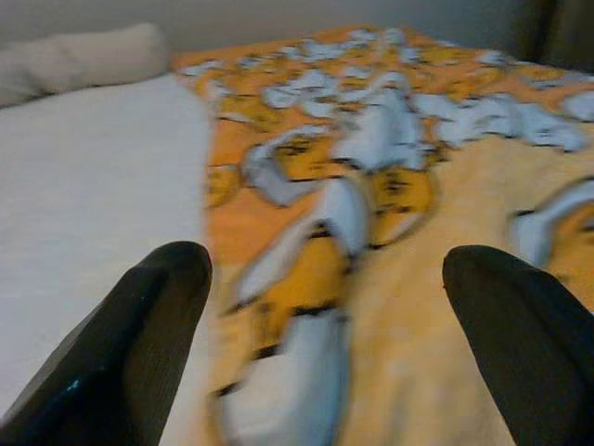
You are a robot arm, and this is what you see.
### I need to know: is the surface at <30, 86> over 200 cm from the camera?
No

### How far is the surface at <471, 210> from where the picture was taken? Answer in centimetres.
32.9

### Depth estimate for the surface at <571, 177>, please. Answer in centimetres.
38.5

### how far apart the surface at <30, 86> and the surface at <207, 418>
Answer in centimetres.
113.6

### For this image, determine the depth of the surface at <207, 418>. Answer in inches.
8.4

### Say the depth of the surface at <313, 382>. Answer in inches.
8.3

